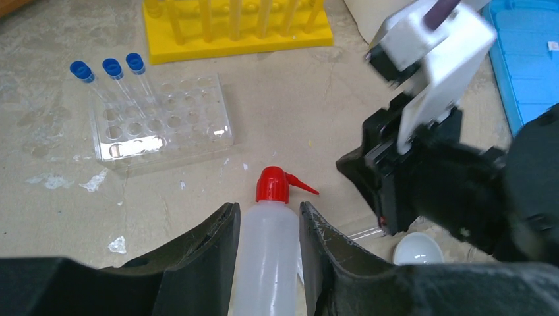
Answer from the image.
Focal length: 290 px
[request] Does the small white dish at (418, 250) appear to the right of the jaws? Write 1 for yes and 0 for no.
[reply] 1
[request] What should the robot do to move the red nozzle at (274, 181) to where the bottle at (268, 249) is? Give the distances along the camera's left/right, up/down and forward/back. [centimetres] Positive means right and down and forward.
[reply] -0.5, 6.1, -2.6
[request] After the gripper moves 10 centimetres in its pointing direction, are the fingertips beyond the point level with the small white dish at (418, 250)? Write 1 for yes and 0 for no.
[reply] 1
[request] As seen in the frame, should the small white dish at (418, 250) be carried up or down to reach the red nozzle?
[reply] up
